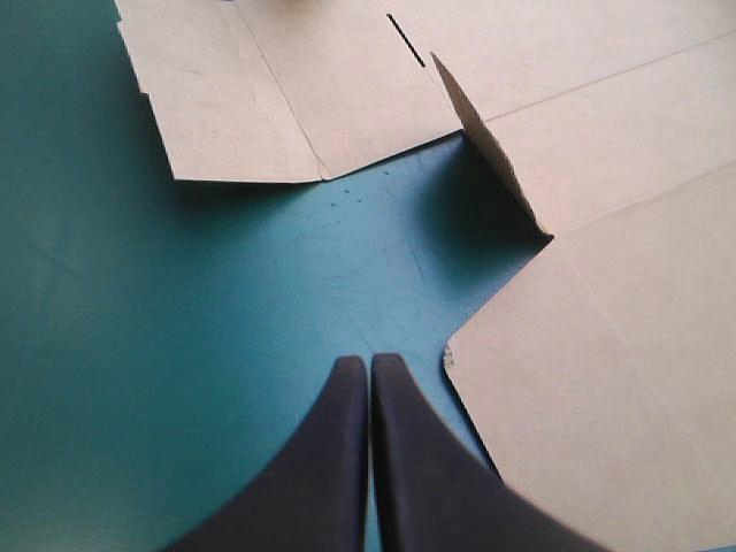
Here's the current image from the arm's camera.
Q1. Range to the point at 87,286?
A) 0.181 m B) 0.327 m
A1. B

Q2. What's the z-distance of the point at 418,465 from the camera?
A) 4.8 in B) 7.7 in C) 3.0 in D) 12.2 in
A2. C

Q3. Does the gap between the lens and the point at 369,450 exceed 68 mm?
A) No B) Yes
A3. B

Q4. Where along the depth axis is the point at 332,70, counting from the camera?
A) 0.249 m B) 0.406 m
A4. B

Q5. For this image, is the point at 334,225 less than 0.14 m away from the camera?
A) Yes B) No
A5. B

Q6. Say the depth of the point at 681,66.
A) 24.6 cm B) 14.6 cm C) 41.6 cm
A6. C

